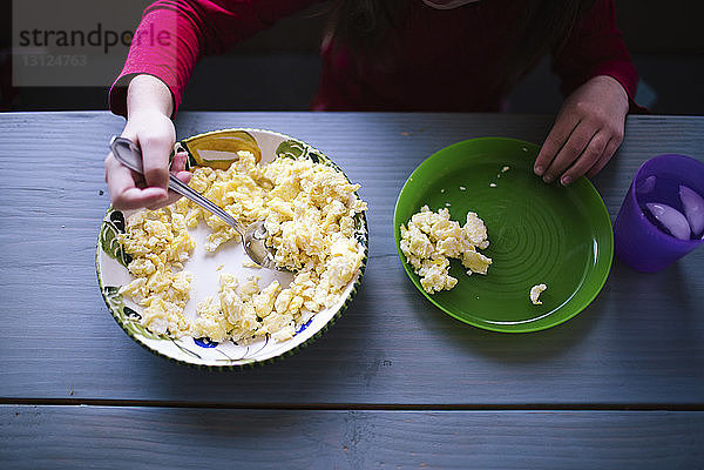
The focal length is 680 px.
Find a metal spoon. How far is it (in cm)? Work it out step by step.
Location: (185, 190)
Endpoints: (110, 139), (281, 268)
Apparent size = √((281 - 110)² + (268 - 139)²) = 214 px
Physical size ≈ 19.5 cm
Distance = focal length × physical size / apparent size = 680 × 19.5 / 214 = 62.0 cm
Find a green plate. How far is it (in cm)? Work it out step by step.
Location: (514, 234)
Endpoints: (430, 156), (589, 302)
Apparent size = √((589 - 430)² + (302 - 156)²) = 216 px
Physical size ≈ 20.5 cm
Distance = focal length × physical size / apparent size = 680 × 20.5 / 216 = 64.5 cm
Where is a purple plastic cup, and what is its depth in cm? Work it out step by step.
Location: (644, 228)
Endpoints: (635, 269), (676, 154)
Apparent size = √((676 - 635)² + (269 - 154)²) = 122 px
Physical size ≈ 11.0 cm
Distance = focal length × physical size / apparent size = 680 × 11.0 / 122 = 61.3 cm
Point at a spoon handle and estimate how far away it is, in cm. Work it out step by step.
Location: (175, 183)
Endpoints: (110, 141), (243, 229)
Apparent size = √((243 - 110)² + (229 - 141)²) = 159 px
Physical size ≈ 13.0 cm
Distance = focal length × physical size / apparent size = 680 × 13.0 / 159 = 55.6 cm
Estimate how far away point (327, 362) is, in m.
0.603
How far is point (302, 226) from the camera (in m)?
0.619
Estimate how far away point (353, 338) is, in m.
0.611
